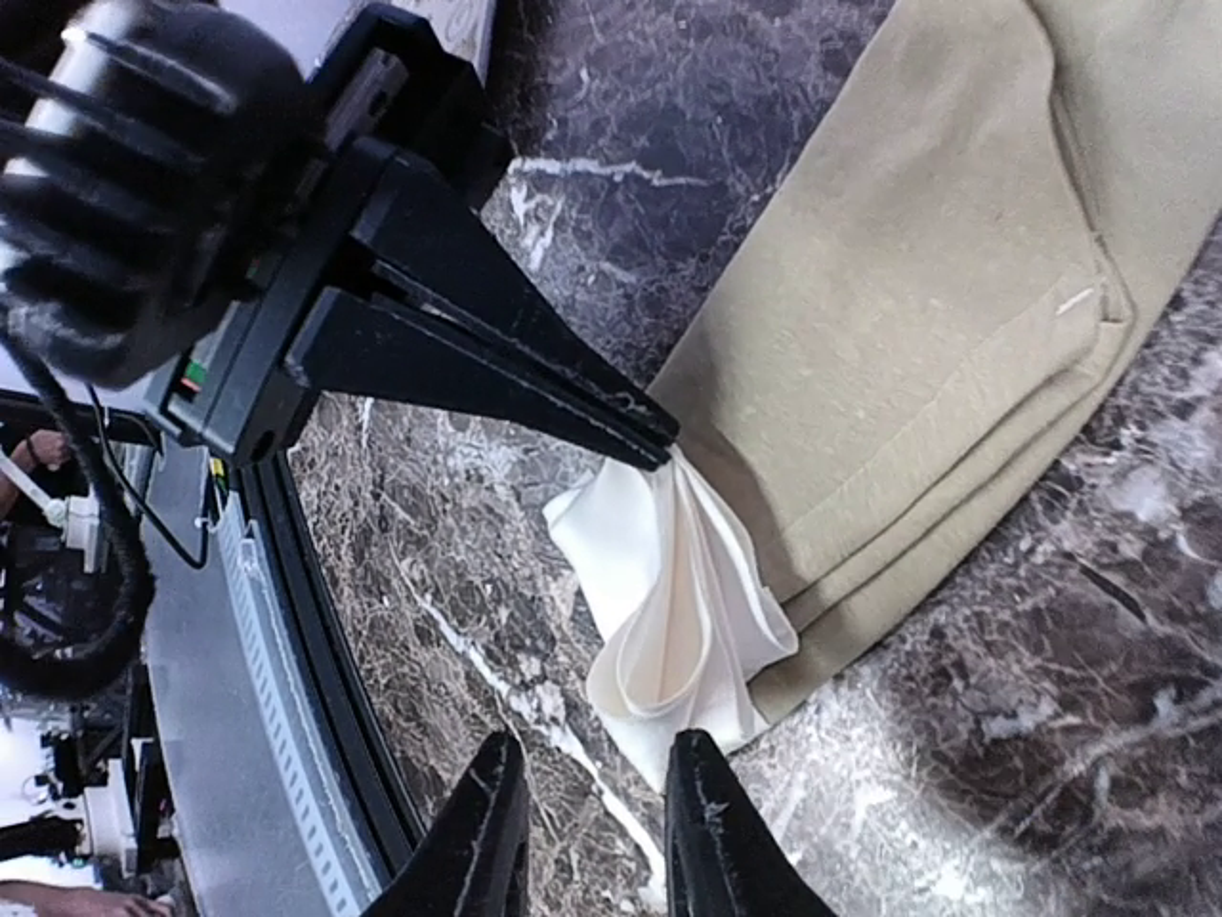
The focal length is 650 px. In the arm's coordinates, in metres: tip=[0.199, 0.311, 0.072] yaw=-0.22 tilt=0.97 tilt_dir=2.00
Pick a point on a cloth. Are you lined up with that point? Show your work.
Cloth: at (995, 211)
Where the gripper would land if lowered vertically: (595, 790)
Error right in the image ≈ 0.069 m
Error up in the image ≈ 0.101 m
Image right, in the arm's axes = (cos(yaw), sin(yaw)) = (cos(-0.22), sin(-0.22)) = (0.976, -0.218)
Image up, in the arm's axes = (-sin(yaw), cos(yaw)) = (0.218, 0.976)
Move = error right × image right + error up × image up = 0.069 × (0.976, -0.218) + 0.101 × (0.218, 0.976) = (0.089, 0.084) m
Target = tip + move = (0.199, 0.311) + (0.089, 0.084) = (0.288, 0.395) m
Length of the move = √(0.089² + 0.084²) = 0.122 m
Lined up (within 0.02 m)? 0.122 ≥ 0.02, so no
